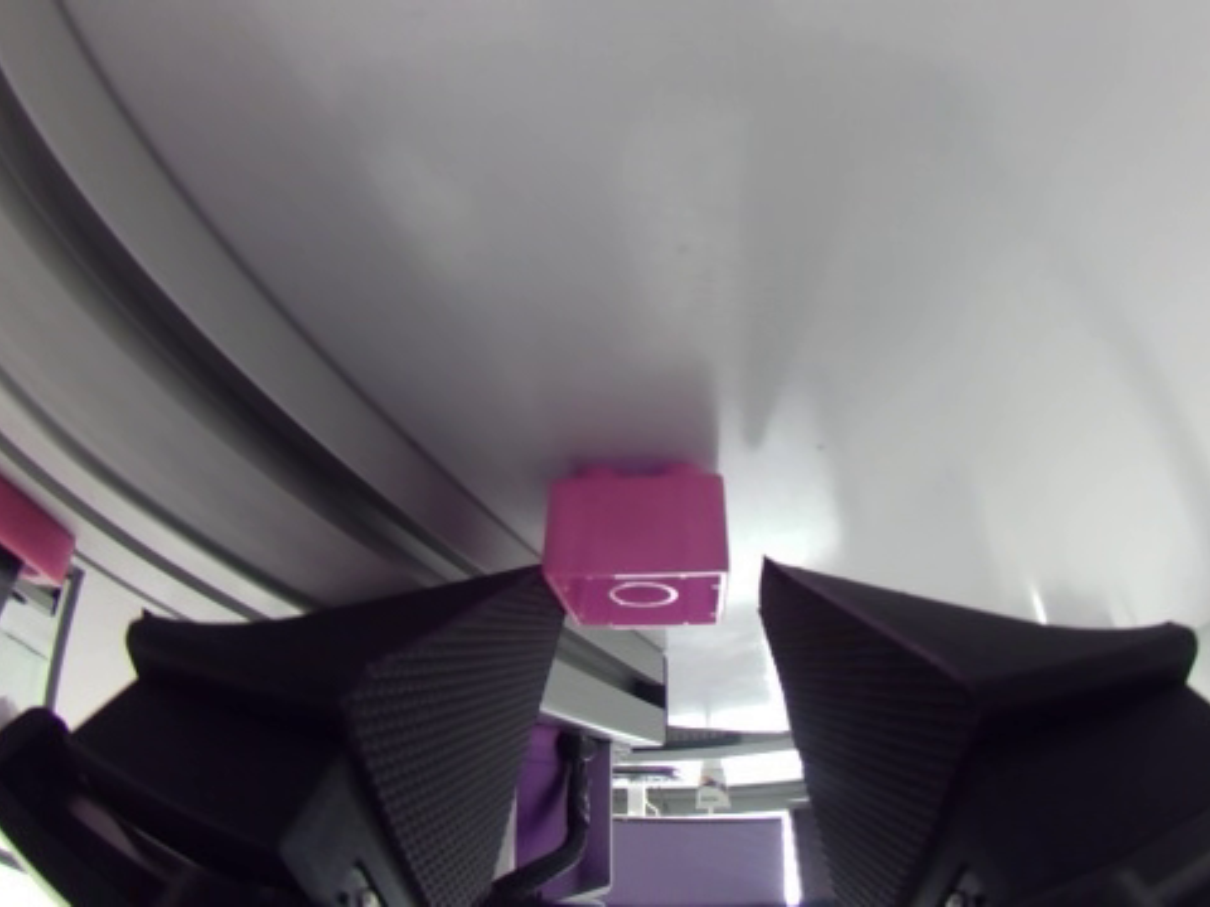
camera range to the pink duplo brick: 0.106m
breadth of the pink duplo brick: 0.035m
